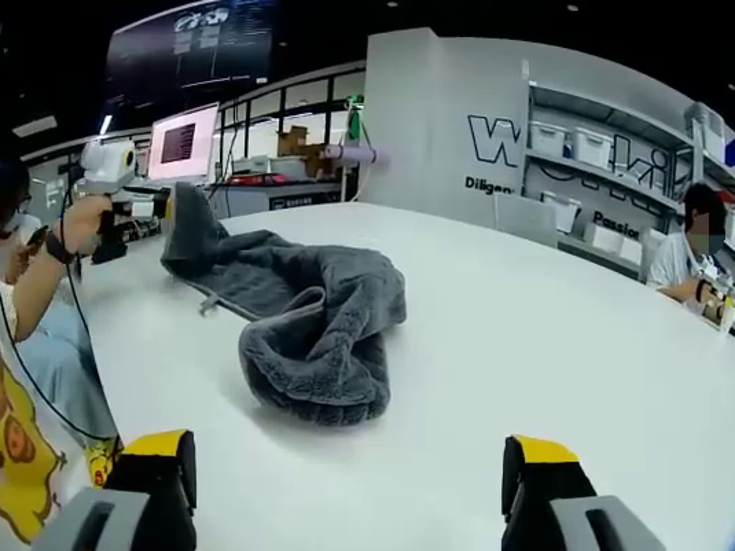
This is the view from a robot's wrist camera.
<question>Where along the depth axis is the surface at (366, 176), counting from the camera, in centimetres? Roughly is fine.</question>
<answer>The depth is 293 cm.</answer>
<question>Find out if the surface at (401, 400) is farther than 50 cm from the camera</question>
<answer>no</answer>
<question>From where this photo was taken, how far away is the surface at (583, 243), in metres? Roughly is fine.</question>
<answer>About 1.64 m.</answer>
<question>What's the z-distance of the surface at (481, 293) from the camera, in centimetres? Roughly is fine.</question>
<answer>Close to 46 cm.</answer>
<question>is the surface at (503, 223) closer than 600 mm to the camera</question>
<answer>no</answer>
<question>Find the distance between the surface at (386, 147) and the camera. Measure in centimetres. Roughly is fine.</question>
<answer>Its depth is about 277 cm.</answer>
